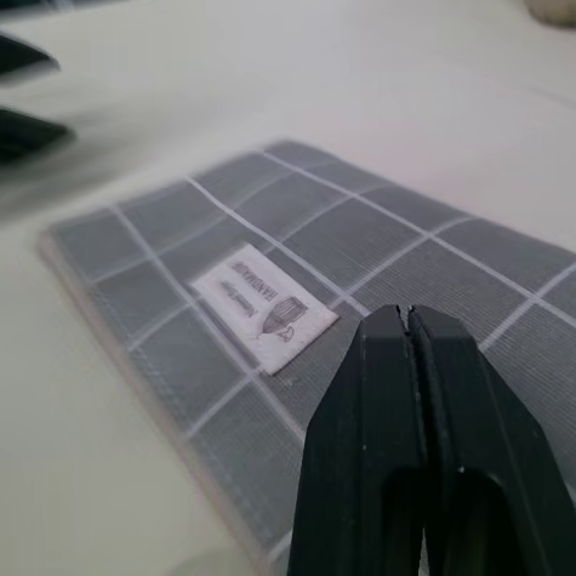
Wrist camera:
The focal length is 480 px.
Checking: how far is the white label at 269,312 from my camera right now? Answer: In camera coordinates, the white label at 269,312 has a depth of 13.7 centimeters.
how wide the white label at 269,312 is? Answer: The width of the white label at 269,312 is 2.4 centimeters.
